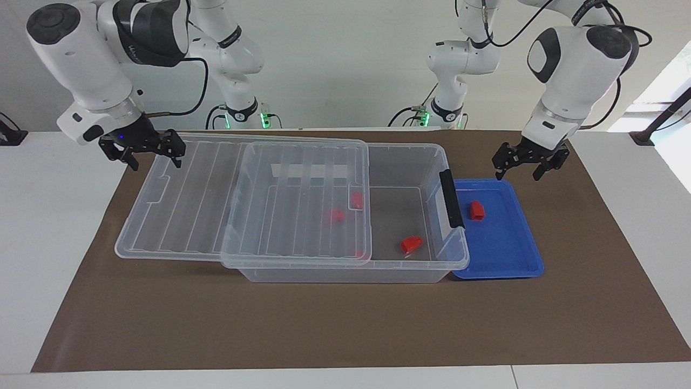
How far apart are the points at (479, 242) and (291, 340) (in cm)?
59.4
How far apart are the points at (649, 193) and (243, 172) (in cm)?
132.0
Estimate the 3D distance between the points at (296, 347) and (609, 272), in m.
0.894
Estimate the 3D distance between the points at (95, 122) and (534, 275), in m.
1.054
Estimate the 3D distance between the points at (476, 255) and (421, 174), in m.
0.323
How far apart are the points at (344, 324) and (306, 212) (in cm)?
30.3
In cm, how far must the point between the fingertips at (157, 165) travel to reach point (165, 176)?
14.2
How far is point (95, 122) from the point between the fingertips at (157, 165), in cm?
20.8
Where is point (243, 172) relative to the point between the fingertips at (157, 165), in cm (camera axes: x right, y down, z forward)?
14.2, 0.4, 16.0
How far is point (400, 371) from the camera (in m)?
0.779
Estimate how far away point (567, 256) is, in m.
0.967
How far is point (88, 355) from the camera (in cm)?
79.0
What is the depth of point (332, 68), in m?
1.742
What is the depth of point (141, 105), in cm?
59.4
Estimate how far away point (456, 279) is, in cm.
91.3
